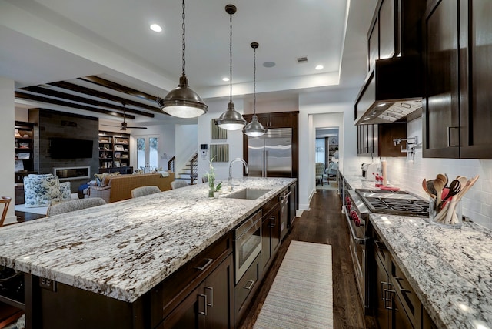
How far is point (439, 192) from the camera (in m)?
1.405
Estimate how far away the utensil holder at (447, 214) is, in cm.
138.5
